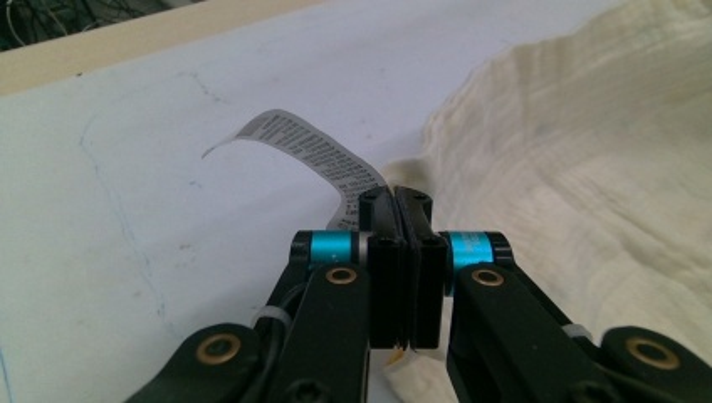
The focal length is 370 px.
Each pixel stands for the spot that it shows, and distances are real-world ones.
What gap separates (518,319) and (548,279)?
0.125m

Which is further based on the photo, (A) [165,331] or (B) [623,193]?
(B) [623,193]

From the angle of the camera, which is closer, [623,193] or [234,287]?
[234,287]

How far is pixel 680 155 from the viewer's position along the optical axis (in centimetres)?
21.8

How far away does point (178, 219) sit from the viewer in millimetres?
172

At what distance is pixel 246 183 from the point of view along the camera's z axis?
0.186 m

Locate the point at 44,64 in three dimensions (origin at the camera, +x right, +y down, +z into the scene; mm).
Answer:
(-195, -86, 227)

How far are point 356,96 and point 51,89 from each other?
0.593 ft

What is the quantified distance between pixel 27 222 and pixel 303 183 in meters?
0.126

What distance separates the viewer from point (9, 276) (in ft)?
0.497

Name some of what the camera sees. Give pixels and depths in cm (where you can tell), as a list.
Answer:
- printed care label [311,146]
- cloth [588,151]: 21.3 cm

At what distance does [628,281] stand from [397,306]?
15.0cm

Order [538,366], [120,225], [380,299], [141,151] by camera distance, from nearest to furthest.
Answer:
1. [538,366]
2. [380,299]
3. [120,225]
4. [141,151]

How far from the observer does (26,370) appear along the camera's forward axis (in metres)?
0.133

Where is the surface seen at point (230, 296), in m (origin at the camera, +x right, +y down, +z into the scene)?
(-0.053, 0.040, 0.153)

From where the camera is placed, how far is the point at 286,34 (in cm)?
26.0

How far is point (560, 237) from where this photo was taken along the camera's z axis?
0.598ft

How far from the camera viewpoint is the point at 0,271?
15.2 centimetres
